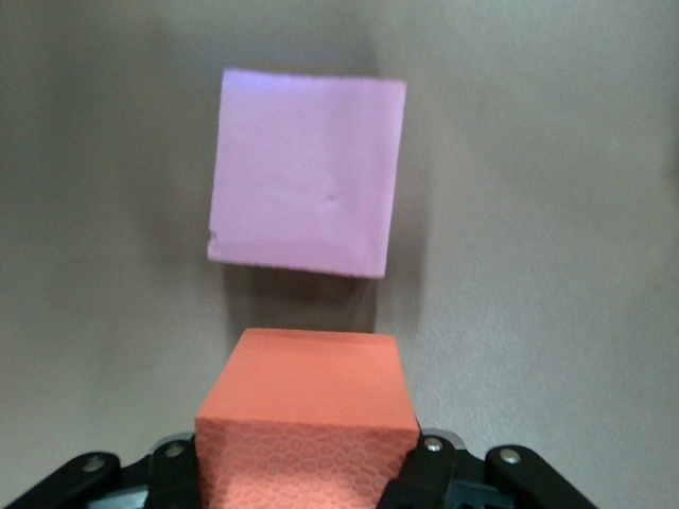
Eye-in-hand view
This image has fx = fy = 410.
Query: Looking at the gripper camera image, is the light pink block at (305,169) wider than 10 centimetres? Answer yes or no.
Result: no
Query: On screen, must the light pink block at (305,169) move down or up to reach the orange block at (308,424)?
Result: down
